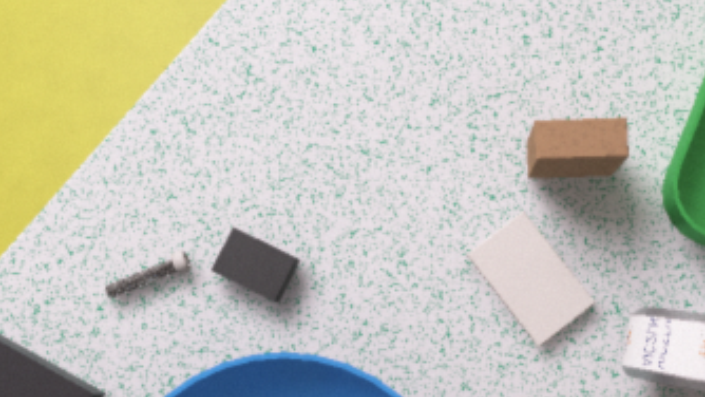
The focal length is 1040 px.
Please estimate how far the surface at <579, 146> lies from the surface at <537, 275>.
8.0 cm
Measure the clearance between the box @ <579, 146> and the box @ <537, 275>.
1.9 cm
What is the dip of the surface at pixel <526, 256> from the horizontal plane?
0 degrees
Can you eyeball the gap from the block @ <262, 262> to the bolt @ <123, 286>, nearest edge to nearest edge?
1.3 cm
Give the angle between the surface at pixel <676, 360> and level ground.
35 degrees
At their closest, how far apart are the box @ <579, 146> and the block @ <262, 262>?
13.1 cm
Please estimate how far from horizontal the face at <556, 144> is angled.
0 degrees
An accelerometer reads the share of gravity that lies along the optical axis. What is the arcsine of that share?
80 degrees
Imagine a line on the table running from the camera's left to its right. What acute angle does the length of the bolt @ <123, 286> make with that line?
22 degrees
